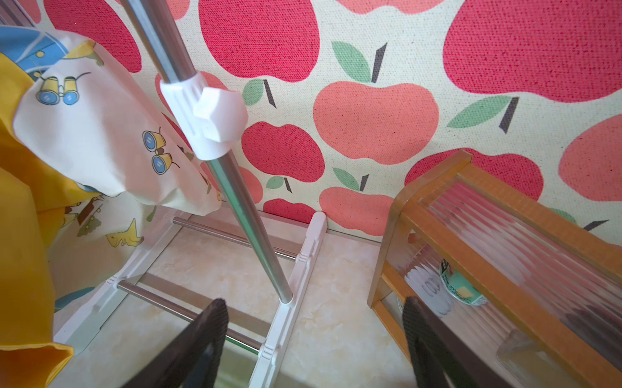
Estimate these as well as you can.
Question: Check whether the distance from the camera to the surface at 446,85 is below 20 inches.
Answer: Yep.

Question: Depth estimate for the surface at 373,241, please.
Answer: The distance between the lens and the surface at 373,241 is 21.4 inches.

Question: depth of the surface at 240,298
Answer: From where the picture was taken, the surface at 240,298 is about 17.8 inches away.

Question: How much is the distance from the surface at 332,14 to the surface at 240,298?
Answer: A string stretched from the surface at 332,14 to the surface at 240,298 would measure 19.3 inches.

Question: Find the depth of the surface at 332,14.
Answer: The distance from the camera to the surface at 332,14 comes out to 10.9 inches.

